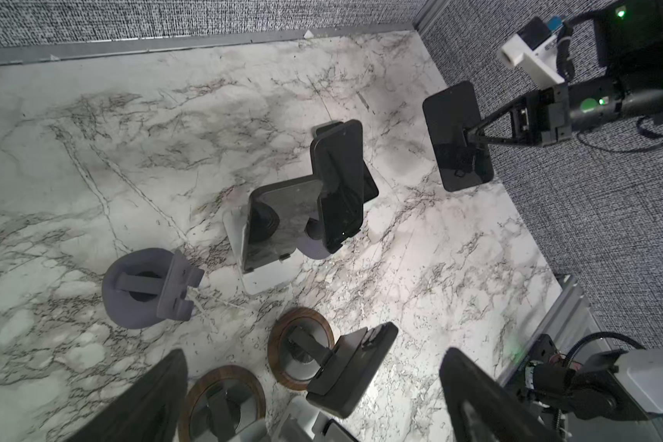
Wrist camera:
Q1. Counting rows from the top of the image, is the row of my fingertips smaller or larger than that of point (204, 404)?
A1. smaller

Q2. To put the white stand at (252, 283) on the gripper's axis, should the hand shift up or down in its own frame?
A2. down

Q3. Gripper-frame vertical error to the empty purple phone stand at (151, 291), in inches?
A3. down: 4.2 inches

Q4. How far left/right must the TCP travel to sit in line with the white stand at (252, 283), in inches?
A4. left: 3.0 inches

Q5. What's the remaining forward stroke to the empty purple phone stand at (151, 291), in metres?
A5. 0.157 metres

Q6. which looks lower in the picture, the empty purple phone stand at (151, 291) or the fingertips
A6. the fingertips

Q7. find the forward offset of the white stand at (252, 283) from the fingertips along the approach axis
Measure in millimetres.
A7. 209 millimetres

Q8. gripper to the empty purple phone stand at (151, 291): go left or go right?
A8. left

